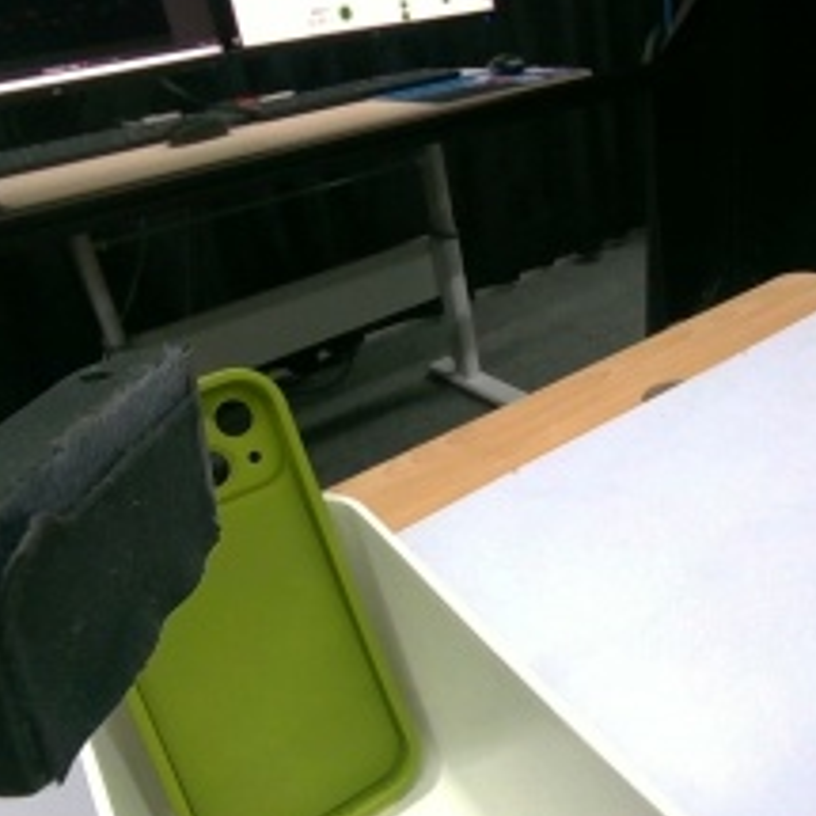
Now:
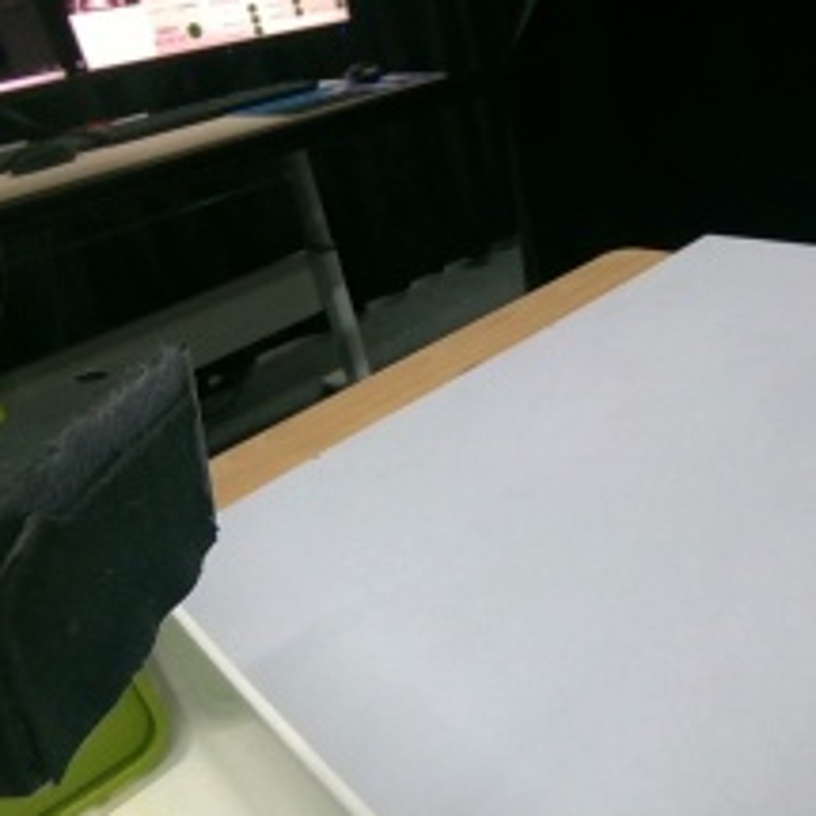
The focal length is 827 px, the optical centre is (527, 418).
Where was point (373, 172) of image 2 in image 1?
[495, 162]
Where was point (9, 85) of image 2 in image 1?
[169, 57]
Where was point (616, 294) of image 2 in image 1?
[807, 324]
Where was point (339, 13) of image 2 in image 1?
[485, 2]
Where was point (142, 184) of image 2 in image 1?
[297, 164]
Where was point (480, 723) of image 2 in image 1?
[744, 792]
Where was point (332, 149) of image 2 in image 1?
[459, 139]
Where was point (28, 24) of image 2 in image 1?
out of view
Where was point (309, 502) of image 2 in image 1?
[514, 520]
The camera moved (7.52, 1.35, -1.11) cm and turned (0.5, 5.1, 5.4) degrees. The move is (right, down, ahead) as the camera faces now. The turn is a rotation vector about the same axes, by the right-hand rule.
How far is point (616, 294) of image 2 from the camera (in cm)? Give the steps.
Same point in image 1: (807, 324)
Lens distortion: small
Without the rotation = (807, 324) rotated by (-0.5, -5.1, -5.4) degrees = (718, 312)
Parallax in x = 718 − 616 = 102 px
Pixels from centre = 718 − 527 = 191 px
Depth = (focal length × move right − pixels from centre × move ahead) / parallax = (827 × 7.52 − 191 × (-1.11)) / 102 = (6219.04 − (-212.01)) / 102 = 6431.05 / 102 = 63.0 cm
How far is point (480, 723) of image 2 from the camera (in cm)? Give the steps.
Same point in image 1: (744, 792)
Lens distortion: small
Without the rotation = (744, 792) rotated by (-0.5, -5.1, -5.4) degrees = (701, 774)
Parallax in x = 701 − 480 = 221 px
Pixels from centre = 701 − 527 = 174 px
Depth = (focal length × move right − pixels from centre × move ahead) / parallax = (827 × 7.52 − 174 × (-1.11)) / 221 = (6219.04 − (-193.14)) / 221 = 6412.18 / 221 = 29.0 cm
